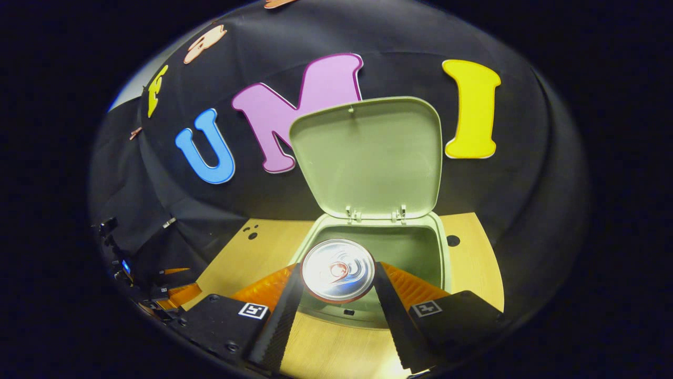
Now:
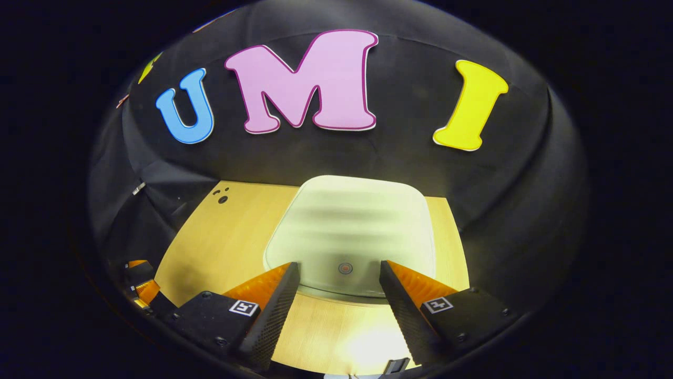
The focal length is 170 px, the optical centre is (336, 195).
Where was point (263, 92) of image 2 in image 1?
[273, 132]
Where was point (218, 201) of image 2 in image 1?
[249, 237]
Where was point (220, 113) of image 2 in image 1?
[239, 155]
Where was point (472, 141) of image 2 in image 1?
[486, 146]
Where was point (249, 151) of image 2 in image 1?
[272, 190]
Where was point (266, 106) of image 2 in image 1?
[279, 145]
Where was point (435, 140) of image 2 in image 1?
[448, 154]
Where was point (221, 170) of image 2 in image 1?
[249, 209]
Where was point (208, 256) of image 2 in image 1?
[237, 287]
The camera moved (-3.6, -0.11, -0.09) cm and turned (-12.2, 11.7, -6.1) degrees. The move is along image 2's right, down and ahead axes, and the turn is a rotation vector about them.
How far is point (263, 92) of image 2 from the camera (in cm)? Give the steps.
Match in image 1: (273, 132)
Lens distortion: too large to triangulate
Depth by eye ≈ 30.0 cm
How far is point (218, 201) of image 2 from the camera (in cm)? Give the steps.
Match in image 1: (249, 237)
Lens distortion: too large to triangulate
Depth by eye ≈ 63.7 cm
